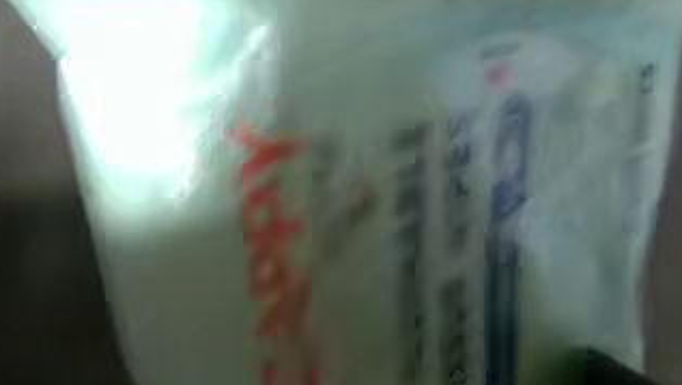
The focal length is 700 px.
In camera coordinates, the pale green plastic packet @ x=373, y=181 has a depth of 7.3 cm.
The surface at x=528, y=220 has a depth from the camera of 8.3 cm.
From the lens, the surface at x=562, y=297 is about 8.9 cm away.
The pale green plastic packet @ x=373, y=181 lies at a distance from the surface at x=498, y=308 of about 2.3 cm.
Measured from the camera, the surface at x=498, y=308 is 8.4 cm away.
